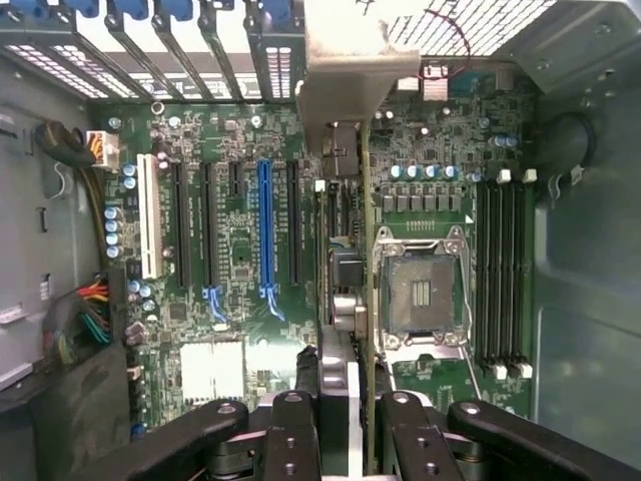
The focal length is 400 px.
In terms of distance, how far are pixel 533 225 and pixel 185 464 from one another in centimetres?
30.1

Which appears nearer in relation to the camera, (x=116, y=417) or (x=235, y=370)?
(x=116, y=417)

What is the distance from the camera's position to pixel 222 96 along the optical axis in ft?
0.894

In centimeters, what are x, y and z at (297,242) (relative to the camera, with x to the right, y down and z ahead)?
(-1.6, -0.2, 29.0)

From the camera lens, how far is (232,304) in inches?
11.47

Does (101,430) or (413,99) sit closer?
(101,430)

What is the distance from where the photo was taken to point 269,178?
28.3 cm

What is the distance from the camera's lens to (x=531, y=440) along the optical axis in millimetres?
85

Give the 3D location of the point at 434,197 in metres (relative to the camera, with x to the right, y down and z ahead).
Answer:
(0.086, -0.035, 0.296)

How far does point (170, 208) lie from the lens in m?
0.284

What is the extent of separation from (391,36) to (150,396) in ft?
0.966

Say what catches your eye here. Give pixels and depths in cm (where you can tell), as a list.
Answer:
- green motherboard [230,141]: 28.5 cm
- gpu [350,261]
- silver end bracket [357,71]
- open CPU socket [420,297]: 30.1 cm

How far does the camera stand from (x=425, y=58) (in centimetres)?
25.7

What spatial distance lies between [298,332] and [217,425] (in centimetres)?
20.7

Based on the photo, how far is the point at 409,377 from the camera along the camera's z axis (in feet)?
1.001

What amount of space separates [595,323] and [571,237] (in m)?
0.059

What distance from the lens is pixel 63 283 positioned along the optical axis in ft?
0.797

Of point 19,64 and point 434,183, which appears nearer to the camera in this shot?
point 19,64
